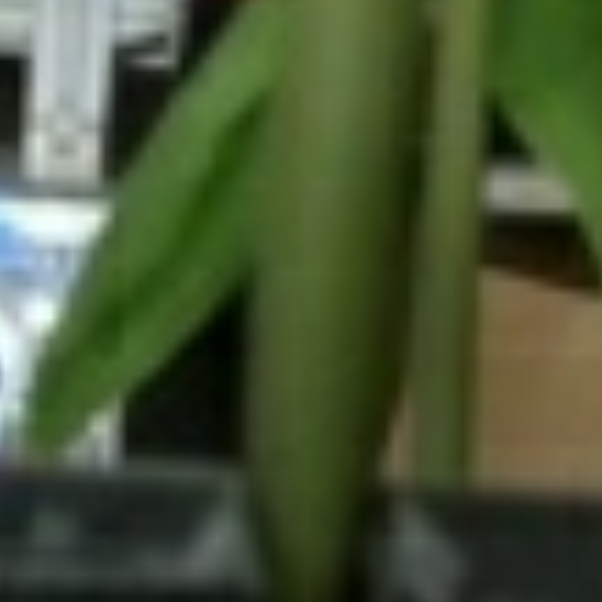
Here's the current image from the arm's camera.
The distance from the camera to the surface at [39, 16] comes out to 51.4 cm.
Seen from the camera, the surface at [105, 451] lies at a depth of 55.5 cm.
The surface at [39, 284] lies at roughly 52.7 cm from the camera.
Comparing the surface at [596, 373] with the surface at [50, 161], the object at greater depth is the surface at [596, 373].
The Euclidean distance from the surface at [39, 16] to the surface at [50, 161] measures 4.4 cm.
